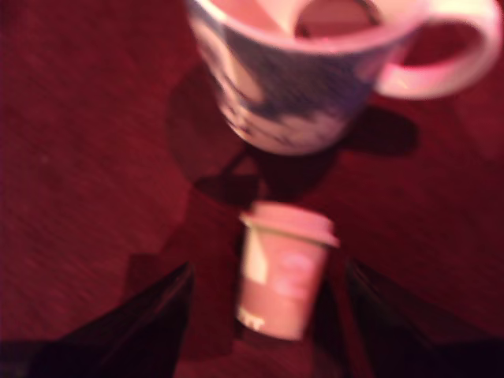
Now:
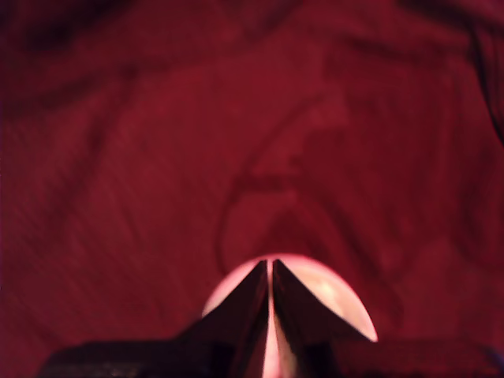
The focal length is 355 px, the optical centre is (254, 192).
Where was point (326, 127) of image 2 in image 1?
out of view
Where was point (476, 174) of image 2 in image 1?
out of view
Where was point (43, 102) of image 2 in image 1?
out of view
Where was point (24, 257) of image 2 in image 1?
out of view
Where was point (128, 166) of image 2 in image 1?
out of view
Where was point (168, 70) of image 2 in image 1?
out of view
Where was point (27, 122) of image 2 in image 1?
out of view
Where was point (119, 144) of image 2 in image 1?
out of view
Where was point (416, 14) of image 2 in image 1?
out of view
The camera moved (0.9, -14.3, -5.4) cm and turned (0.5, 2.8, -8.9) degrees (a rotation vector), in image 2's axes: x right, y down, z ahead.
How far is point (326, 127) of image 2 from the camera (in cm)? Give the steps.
Match in image 1: out of view, so can't triangulate
Estimated depth ≈ 28.2 cm
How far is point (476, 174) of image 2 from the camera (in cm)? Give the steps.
Match in image 1: out of view, so can't triangulate
Estimated depth ≈ 28.2 cm
